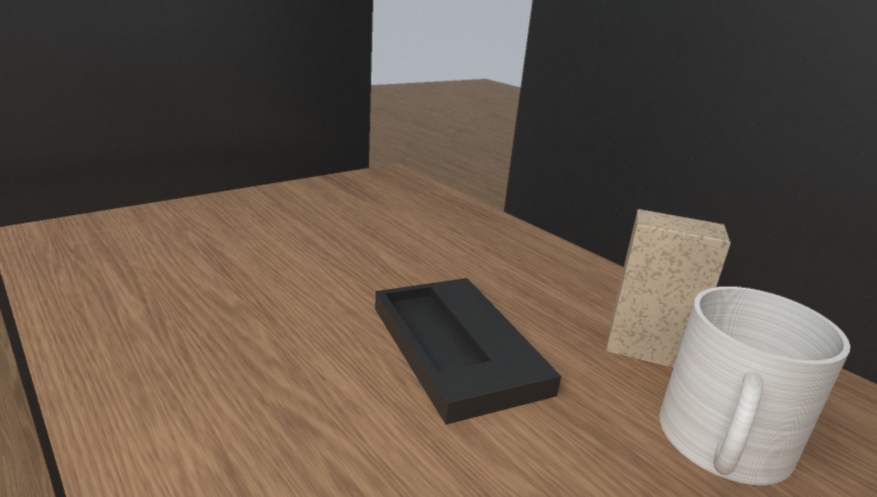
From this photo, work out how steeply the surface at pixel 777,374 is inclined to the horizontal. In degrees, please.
approximately 90°

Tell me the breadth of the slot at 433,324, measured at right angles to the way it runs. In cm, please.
approximately 4.1 centimetres

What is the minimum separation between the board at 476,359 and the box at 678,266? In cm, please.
approximately 6.9 centimetres

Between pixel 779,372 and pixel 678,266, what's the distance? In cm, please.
approximately 11.5 centimetres

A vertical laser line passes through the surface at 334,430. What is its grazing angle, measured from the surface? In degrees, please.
approximately 90°

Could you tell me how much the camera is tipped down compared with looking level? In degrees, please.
approximately 25°

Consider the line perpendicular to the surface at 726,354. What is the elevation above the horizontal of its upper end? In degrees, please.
approximately 0°

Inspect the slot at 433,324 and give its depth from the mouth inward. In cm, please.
approximately 0.9 centimetres

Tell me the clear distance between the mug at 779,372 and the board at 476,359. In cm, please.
approximately 6.9 centimetres

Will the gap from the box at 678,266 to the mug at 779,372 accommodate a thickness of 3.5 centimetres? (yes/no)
no

